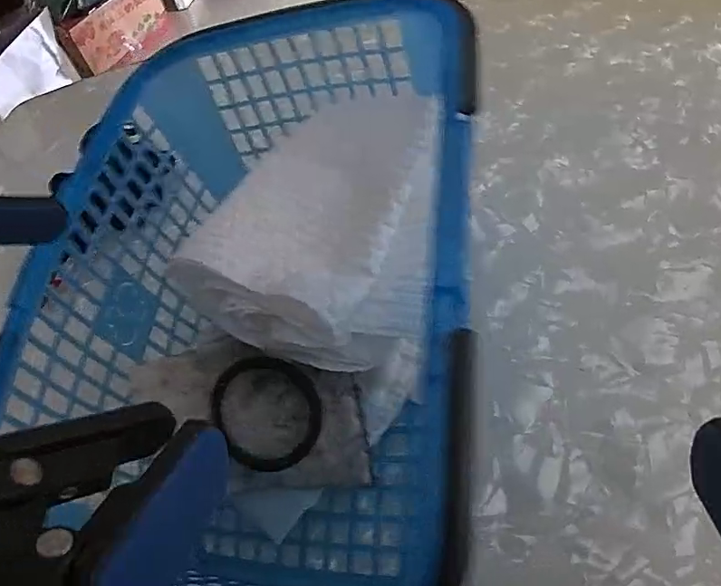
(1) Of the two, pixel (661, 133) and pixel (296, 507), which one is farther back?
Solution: pixel (661, 133)
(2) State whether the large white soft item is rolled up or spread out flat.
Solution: Rolled up
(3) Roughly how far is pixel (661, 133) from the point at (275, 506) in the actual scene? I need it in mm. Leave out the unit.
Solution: 307
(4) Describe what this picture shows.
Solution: A blue plastic basket holding a white roll of soft material, a grey speckled piece and a black ring sits on a pale patterned surface, with gripper jaws at the edge of the view.
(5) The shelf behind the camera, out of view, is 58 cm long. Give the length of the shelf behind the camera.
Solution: The shelf behind the camera is 58 cm long.
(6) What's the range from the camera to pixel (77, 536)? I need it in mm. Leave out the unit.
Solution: 72
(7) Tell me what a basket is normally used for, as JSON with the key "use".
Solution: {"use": "holding and carrying items"}
